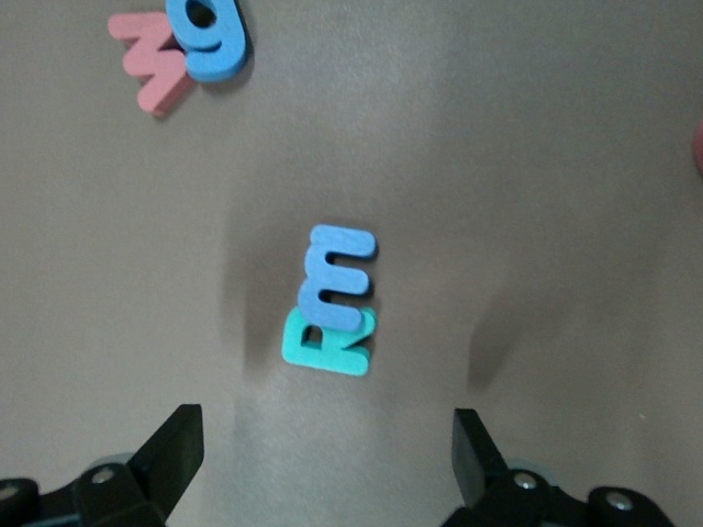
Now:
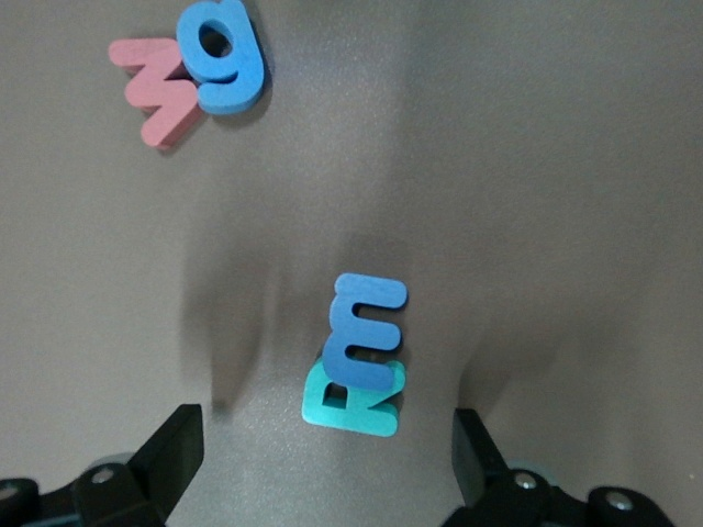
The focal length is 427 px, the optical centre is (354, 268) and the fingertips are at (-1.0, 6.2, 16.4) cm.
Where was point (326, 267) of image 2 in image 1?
[304, 220]
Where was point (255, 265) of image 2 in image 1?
[240, 219]
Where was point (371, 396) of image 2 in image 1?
[344, 338]
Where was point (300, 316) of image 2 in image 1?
[280, 265]
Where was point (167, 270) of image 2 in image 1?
[163, 225]
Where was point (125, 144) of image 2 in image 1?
[124, 111]
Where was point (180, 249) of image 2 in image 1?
[174, 206]
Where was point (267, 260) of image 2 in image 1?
[251, 215]
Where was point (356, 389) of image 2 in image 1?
[330, 331]
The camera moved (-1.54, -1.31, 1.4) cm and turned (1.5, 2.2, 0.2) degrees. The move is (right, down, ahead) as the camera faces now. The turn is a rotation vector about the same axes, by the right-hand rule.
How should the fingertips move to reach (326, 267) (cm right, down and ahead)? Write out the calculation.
Match in image 1: (304, 220)
Lens distortion: small
Corrected for the turn = (304, 220) rotated by (-1.5, -2.2, -0.2) degrees = (287, 231)
Disparity in x = 287 - 326 = -39 px
Pixels from centre = 287 - 354 = -67 px
Depth = (focal length × move right - pixels from centre × move ahead) / disparity = (427 × (-1.54) - (-67) × 1.4) / (-39) = (-657.58 - (-93.8)) / (-39) = -563.78 / (-39) = 14.5 cm
Right of the camera = (x - centre x) × depth / focal length = (326 - 354) × 14.5 / 427 = -1.0 cm
Down from the camera = (y - centre y) × depth / focal length = (267 - 268) × 14.5 / 427 = 0.0 cm
Offset = (right, down, depth) - fingertips = (-1.0, 0.0, 14.5) - (-1.0, 6.2, 16.4) = (0.0, -6.2, -1.9) cm
Would the fingertips close on that exact spot? no
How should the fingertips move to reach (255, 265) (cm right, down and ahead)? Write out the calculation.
Match in image 1: (240, 219)
Lens distortion: small
Corrected for the turn = (240, 219) rotated by (-1.5, -2.2, -0.2) degrees = (222, 230)
Disparity in y = 230 - 265 = -35 px
Pixels from centre = 230 - 268 = -38 px
Depth = (focal length × move down - pixels from centre × move ahead) / disparity = (427 × (-1.31) - (-38) × 1.4) / (-35) = (-559.37 - (-53.2)) / (-35) = -506.17 / (-35) = 14.5 cm
Right of the camera = (x - centre x) × depth / focal length = (255 - 354) × 14.5 / 427 = -3.4 cm
Down from the camera = (y - centre y) × depth / focal length = (265 - 268) × 14.5 / 427 = -0.1 cm
Offset = (right, down, depth) - fingertips = (-3.4, -0.1, 14.5) - (-1.0, 6.2, 16.4) = (-2.4, -6.3, -1.9) cm
Would the fingertips close on that exact spot? no
